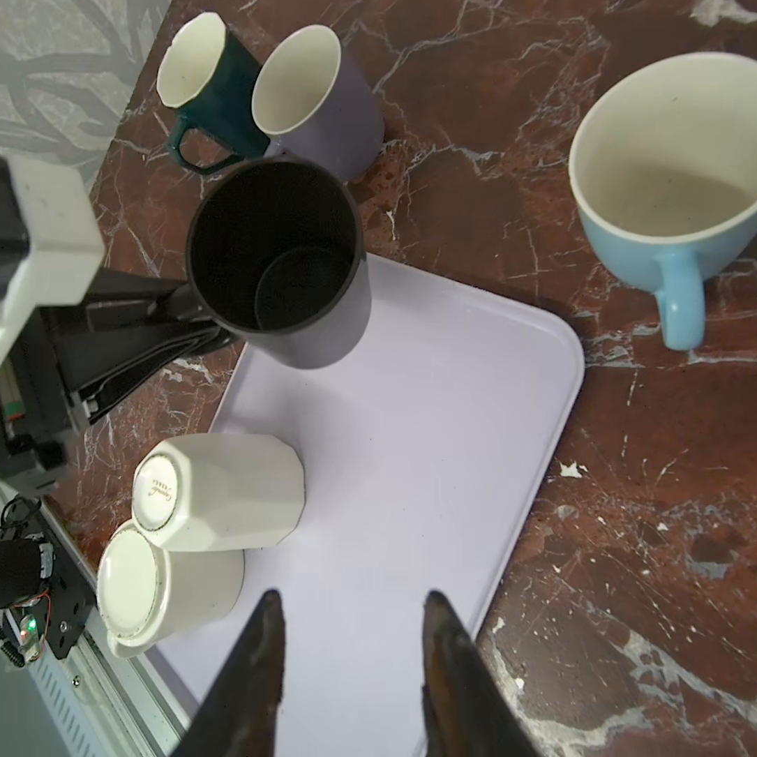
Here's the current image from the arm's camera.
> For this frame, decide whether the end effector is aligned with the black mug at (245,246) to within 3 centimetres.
No
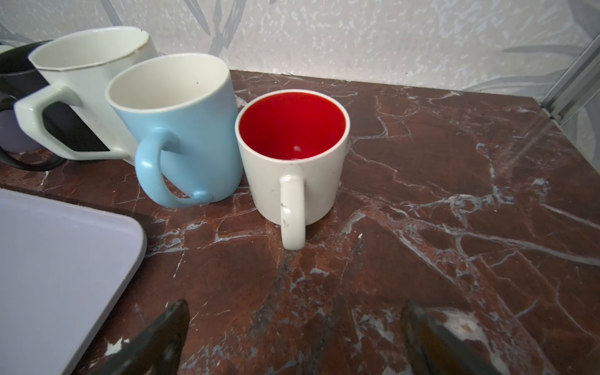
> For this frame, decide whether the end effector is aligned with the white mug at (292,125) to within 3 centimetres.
No
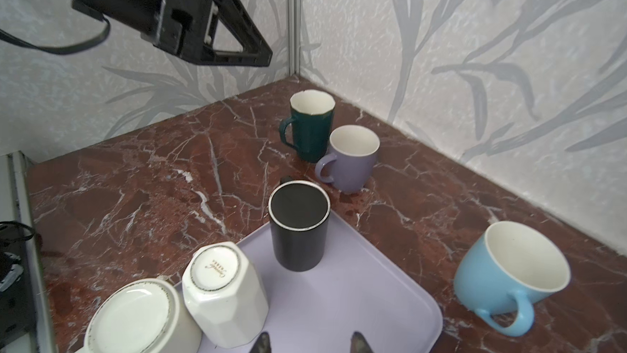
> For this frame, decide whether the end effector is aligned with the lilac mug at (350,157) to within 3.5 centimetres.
No
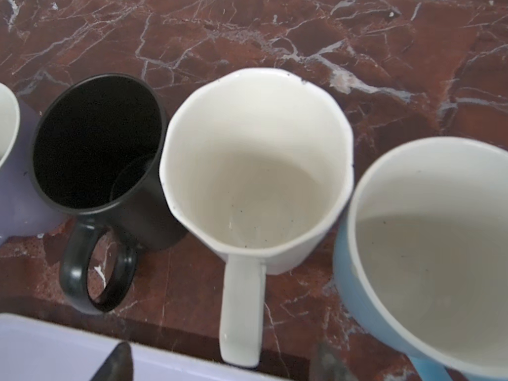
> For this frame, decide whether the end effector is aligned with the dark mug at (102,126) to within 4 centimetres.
No
